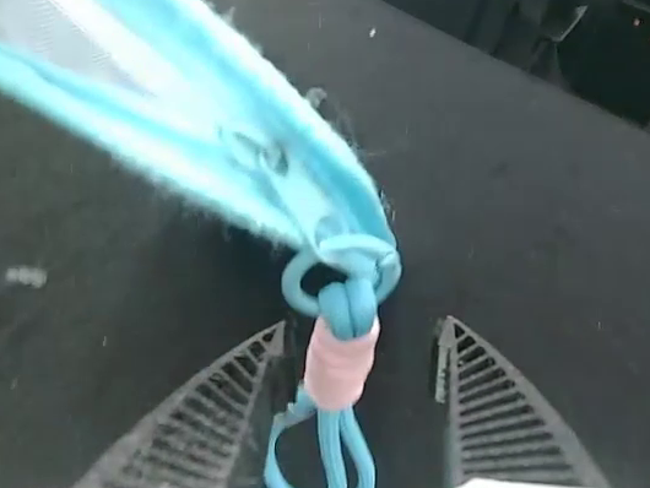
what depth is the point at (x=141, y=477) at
The point at (x=141, y=477) lies at roughly 8.5cm from the camera.

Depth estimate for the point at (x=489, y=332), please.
From where the picture was taken, the point at (x=489, y=332) is about 25.2cm away.

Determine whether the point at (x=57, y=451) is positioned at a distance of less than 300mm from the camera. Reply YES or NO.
YES.

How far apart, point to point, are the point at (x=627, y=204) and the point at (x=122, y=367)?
Measured point to point, the point at (x=627, y=204) and the point at (x=122, y=367) are 28.2cm apart.

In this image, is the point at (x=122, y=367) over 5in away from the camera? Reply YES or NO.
YES.

